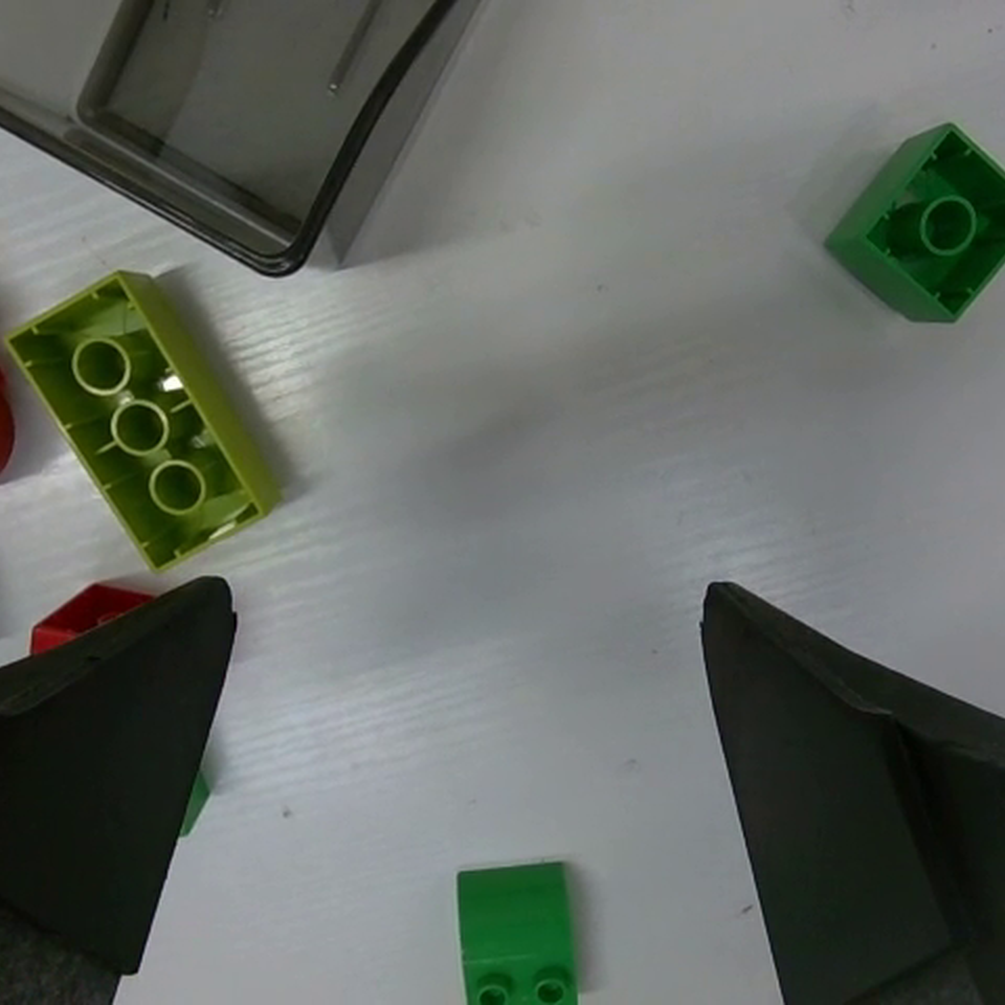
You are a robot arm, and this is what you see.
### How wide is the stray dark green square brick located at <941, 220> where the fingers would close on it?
It's about 35 mm across.

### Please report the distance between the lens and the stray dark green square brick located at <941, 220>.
Approximately 191 mm.

